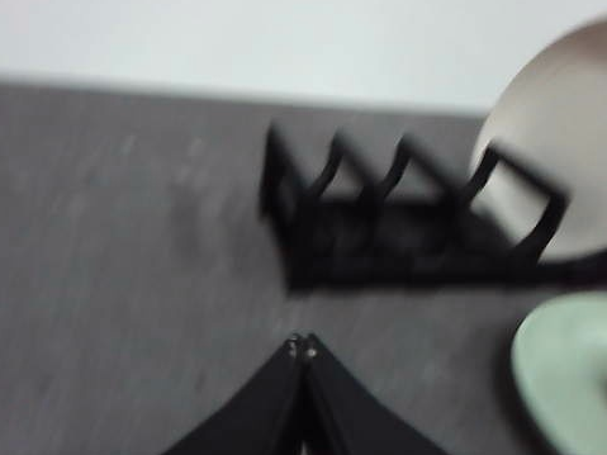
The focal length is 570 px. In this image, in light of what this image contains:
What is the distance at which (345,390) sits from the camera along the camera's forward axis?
0.330 ft

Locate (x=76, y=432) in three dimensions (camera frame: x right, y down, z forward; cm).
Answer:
(-10.1, 9.1, 25.5)

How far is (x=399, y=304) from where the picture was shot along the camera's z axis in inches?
14.96

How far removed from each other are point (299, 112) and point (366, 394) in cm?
65.5

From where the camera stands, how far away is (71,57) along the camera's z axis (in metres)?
0.679

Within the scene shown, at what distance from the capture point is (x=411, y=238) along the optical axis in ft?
1.369

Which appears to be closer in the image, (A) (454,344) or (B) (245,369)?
(B) (245,369)

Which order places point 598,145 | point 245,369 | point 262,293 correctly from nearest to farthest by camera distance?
1. point 245,369
2. point 262,293
3. point 598,145

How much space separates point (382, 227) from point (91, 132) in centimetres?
30.7

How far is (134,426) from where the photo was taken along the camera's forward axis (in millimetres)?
262

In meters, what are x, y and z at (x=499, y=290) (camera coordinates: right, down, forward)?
(0.141, 0.046, 0.414)

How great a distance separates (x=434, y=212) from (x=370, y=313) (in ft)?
0.508

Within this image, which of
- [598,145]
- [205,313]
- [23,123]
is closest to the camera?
[205,313]

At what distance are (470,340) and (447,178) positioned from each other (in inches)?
4.58

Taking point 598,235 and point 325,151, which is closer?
point 598,235

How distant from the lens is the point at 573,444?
279mm

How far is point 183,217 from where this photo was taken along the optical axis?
439mm

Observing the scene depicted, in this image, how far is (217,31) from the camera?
701 mm

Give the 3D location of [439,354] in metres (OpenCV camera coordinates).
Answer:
(0.081, 0.075, 0.341)

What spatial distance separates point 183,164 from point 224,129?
11.3cm

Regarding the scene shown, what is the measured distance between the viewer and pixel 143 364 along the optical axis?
0.298 meters

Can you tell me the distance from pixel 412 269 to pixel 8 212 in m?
0.285

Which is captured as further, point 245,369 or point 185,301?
point 185,301
